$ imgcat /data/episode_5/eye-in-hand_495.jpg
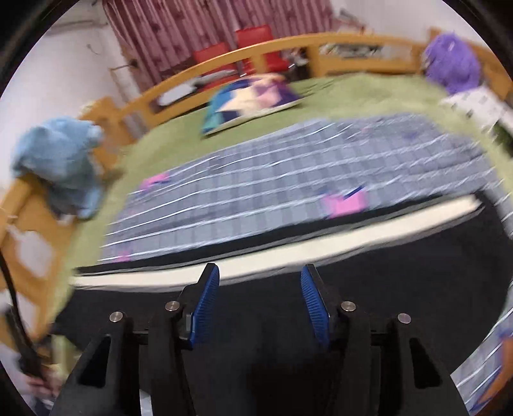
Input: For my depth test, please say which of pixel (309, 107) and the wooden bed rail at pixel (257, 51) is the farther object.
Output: wooden bed rail at pixel (257, 51)
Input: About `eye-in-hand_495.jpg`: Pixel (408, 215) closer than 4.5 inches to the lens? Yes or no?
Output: no
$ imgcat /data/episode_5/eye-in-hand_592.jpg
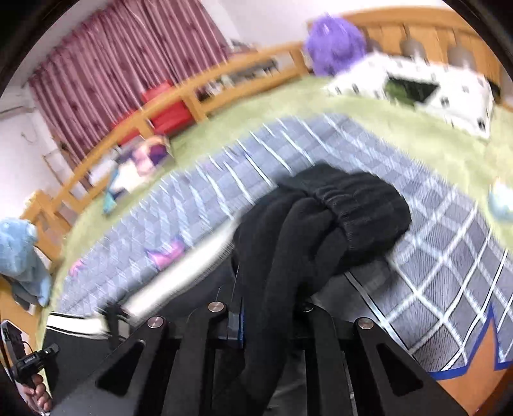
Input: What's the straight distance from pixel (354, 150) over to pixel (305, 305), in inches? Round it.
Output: 11
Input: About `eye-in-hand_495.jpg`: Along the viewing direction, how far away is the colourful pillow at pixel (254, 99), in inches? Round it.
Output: 23
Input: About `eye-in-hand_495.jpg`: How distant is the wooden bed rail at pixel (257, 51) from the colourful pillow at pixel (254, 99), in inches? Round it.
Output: 14
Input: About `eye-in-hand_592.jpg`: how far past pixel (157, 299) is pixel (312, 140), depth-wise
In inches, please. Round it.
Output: 4
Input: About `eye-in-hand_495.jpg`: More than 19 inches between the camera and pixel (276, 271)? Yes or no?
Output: no
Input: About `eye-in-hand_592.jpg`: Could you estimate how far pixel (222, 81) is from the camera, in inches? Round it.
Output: 56
